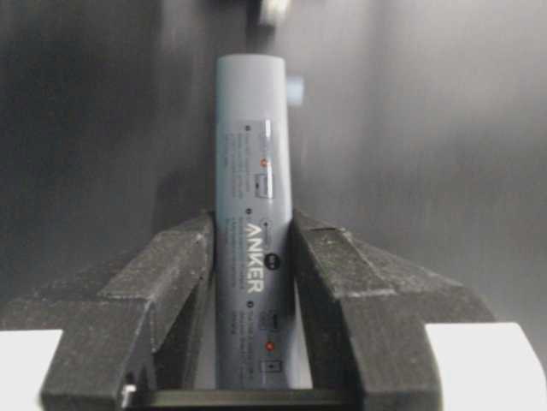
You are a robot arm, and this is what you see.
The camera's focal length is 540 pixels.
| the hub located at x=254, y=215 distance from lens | 0.142 m |
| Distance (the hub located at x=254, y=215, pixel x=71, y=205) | 0.068 m |
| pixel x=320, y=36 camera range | 0.184 m |
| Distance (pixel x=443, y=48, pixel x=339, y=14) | 0.038 m |
